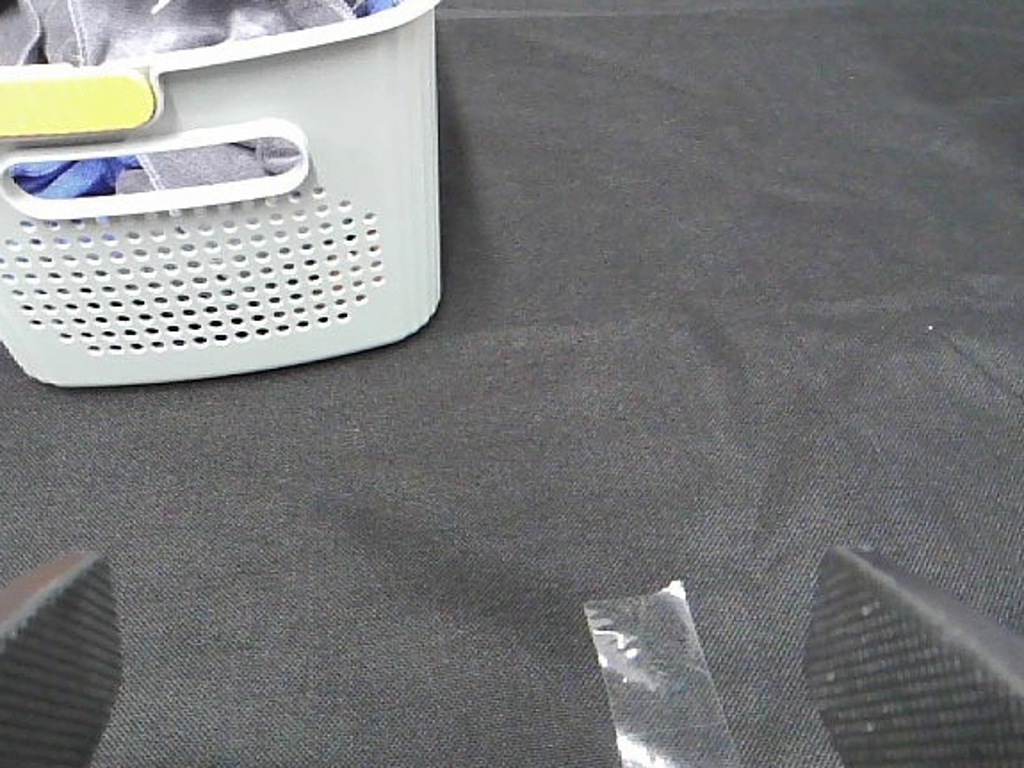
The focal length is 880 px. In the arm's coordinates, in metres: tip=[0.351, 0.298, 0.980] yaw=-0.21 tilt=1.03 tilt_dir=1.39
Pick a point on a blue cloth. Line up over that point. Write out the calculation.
Blue cloth: pixel (75, 177)
Where the gripper would land: below the image
Gap right in the image: about -0.186 m
Gap up in the image: about 0.283 m
Image right, in the arm's axes = (cos(yaw), sin(yaw)) = (cos(-0.21), sin(-0.21)) = (0.978, -0.208)
Image up, in the arm's axes = (-sin(yaw), cos(yaw)) = (0.208, 0.978)
Move = gap right * image right + gap up * image up = -0.186 * (0.978, -0.208) + 0.283 * (0.208, 0.978) = (-0.123, 0.315) m
Target = tip + move = (0.351, 0.298) + (-0.123, 0.315) = (0.228, 0.613) m
Length of the move = sqrt((-0.123)^2 + 0.315^2) = 0.338 m
Already lined up (within 0.02 m)? 0.338 >= 0.02, so no
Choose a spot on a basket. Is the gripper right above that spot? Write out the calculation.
Basket: pixel (221, 259)
Where the gripper would land: below the image
Gap right in the image: about -0.114 m
Gap up in the image: about 0.241 m
Image right, in the arm's axes = (cos(yaw), sin(yaw)) = (cos(-0.21), sin(-0.21)) = (0.978, -0.208)
Image up, in the arm's axes = (-sin(yaw), cos(yaw)) = (0.208, 0.978)
Move = gap right * image right + gap up * image up = -0.114 * (0.978, -0.208) + 0.241 * (0.208, 0.978) = (-0.061, 0.259) m
Target = tip + move = (0.351, 0.298) + (-0.061, 0.259) = (0.290, 0.557) m
Length of the move = sqrt((-0.061)^2 + 0.259^2) = 0.266 m
Lined up (within 0.02 m)? 0.266 >= 0.02, so no
